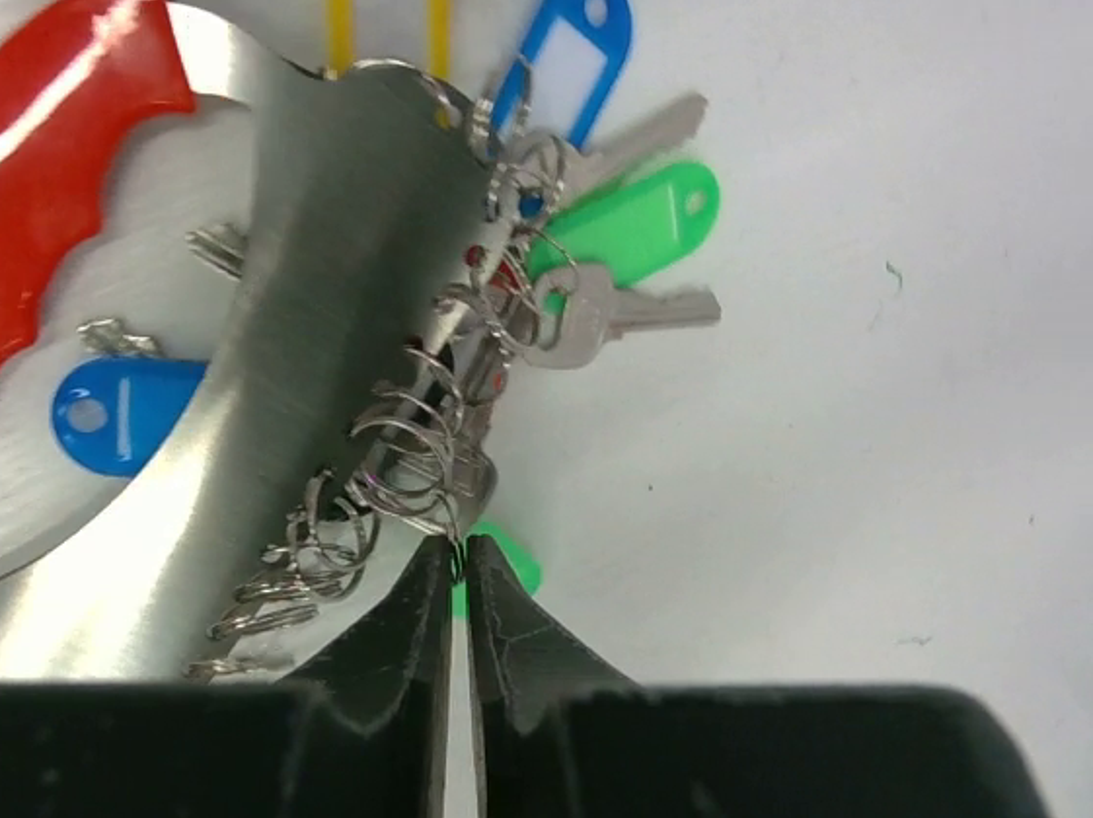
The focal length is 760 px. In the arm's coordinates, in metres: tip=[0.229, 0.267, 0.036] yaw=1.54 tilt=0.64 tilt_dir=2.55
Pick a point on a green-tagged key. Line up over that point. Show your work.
Green-tagged key: at (640, 226)
Spot straight below the gripper: (439, 524)
Error right in the picture ≈ 0.050 m
Error up in the picture ≈ 0.059 m
Picture right, in the arm's axes = (cos(yaw), sin(yaw)) = (cos(1.54), sin(1.54)) = (0.031, 1.000)
Picture up, in the arm's axes = (-sin(yaw), cos(yaw)) = (-1.000, 0.031)
Move = error right × picture right + error up × picture up = 0.050 × (0.031, 1.000) + 0.059 × (-1.000, 0.031) = (-0.057, 0.052) m
Target = tip + move = (0.229, 0.267) + (-0.057, 0.052) = (0.172, 0.319) m
Length of the move = √((-0.057)² + 0.052²) = 0.077 m
Lined up already (within 0.02 m)? 0.077 ≥ 0.02, so no
